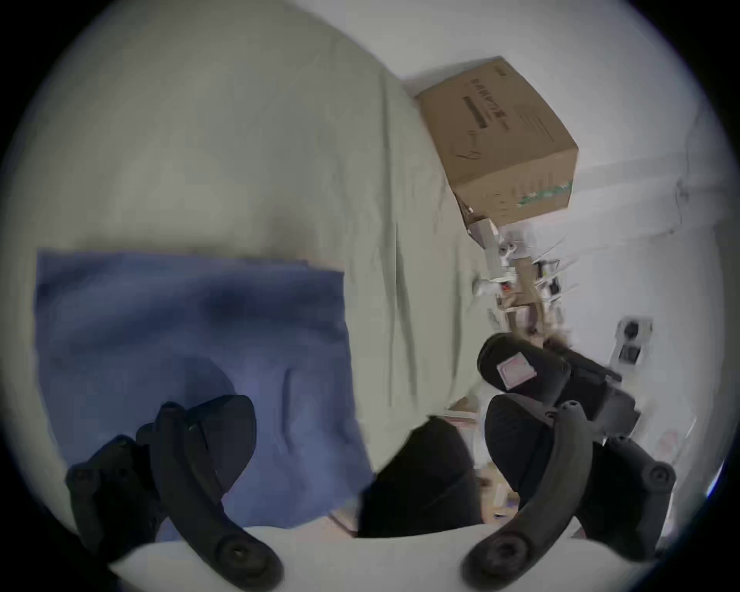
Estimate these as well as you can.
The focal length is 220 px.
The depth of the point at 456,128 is 63.4 cm.
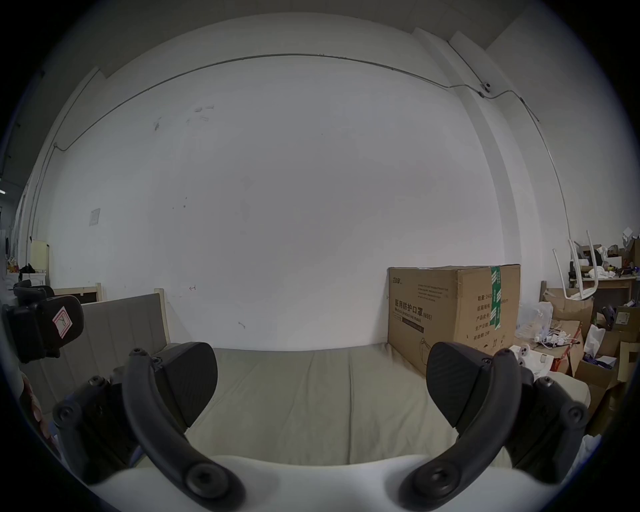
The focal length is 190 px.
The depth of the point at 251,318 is 105.8 cm.
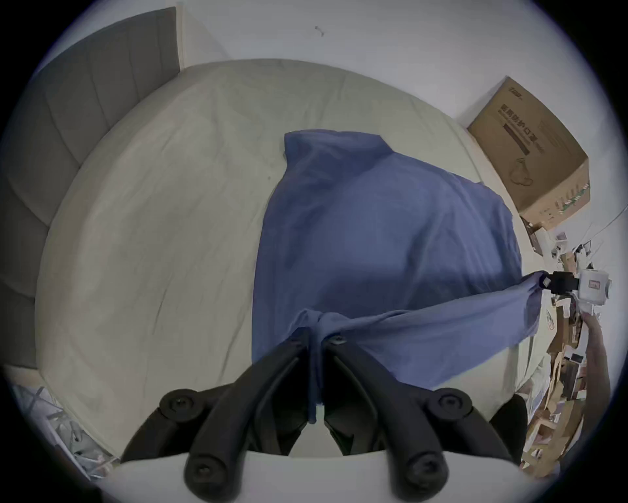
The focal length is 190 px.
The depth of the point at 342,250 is 20.4 cm.
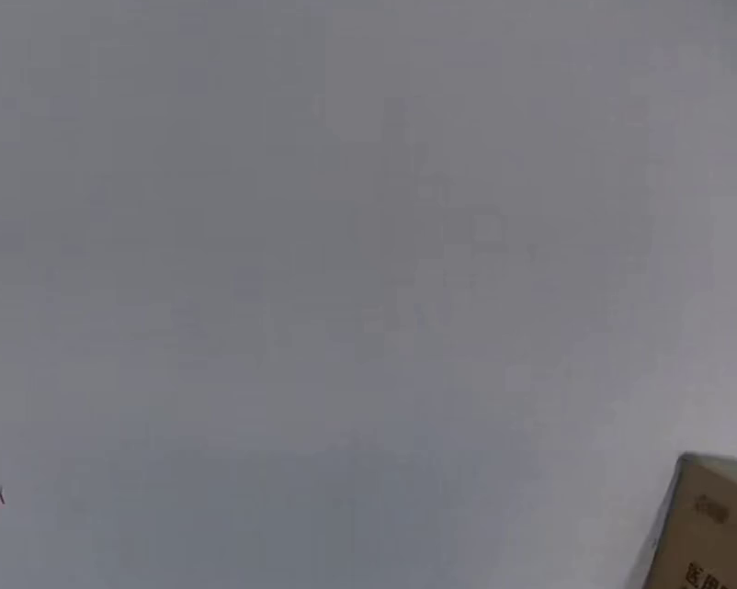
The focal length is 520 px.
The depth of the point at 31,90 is 60.1 cm.
